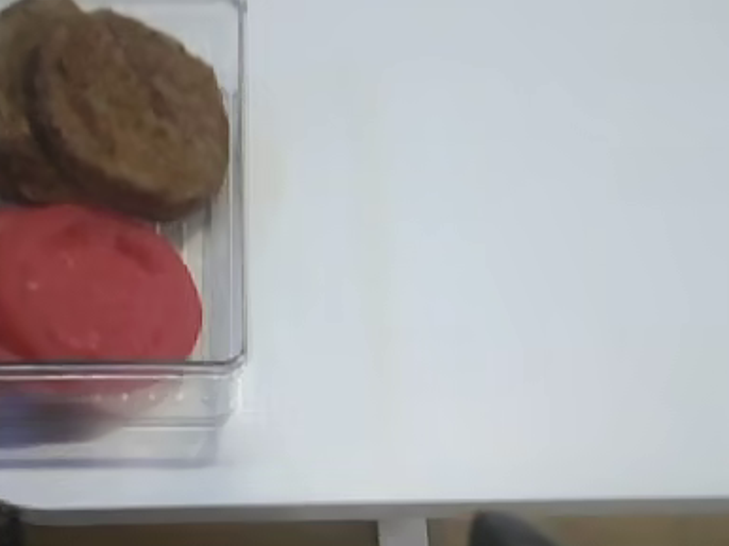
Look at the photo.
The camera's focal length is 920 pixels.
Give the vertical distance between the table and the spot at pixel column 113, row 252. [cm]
2.4 cm
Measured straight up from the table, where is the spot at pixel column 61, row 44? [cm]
6.6 cm
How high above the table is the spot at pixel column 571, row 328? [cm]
0.0 cm
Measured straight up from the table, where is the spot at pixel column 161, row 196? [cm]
3.3 cm
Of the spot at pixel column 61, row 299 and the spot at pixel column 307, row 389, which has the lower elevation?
The spot at pixel column 307, row 389
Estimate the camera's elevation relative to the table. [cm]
33.1 cm
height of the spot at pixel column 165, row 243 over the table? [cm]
1.7 cm
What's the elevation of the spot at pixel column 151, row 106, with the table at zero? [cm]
4.0 cm
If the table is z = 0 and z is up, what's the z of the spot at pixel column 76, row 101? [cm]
5.8 cm
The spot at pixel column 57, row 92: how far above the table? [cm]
6.3 cm
